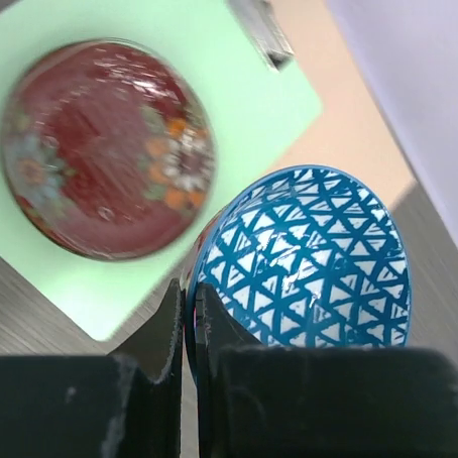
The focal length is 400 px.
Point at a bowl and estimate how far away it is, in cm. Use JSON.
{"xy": [108, 150], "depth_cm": 29.3}
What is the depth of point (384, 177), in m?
0.446
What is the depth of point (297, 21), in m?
0.378
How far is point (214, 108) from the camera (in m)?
0.344
